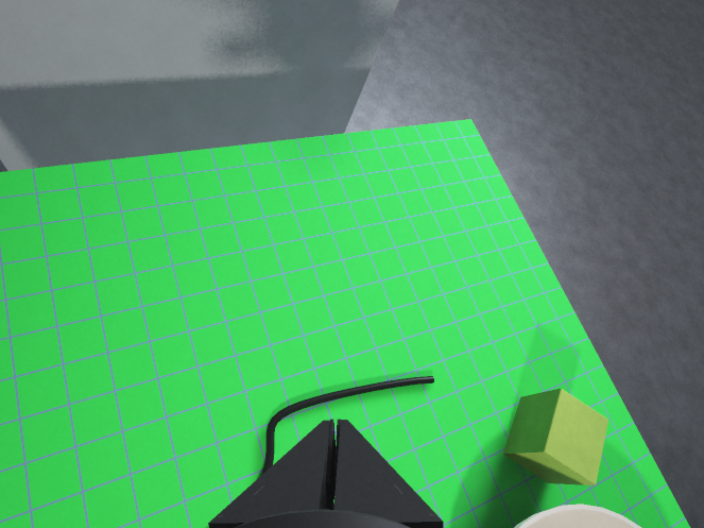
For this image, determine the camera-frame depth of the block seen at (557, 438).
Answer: 331 mm
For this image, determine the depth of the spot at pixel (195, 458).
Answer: 302 mm
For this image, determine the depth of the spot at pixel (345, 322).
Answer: 375 mm
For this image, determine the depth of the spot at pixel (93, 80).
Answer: 561 mm
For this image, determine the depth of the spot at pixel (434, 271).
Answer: 423 mm
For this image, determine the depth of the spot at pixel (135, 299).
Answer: 333 mm
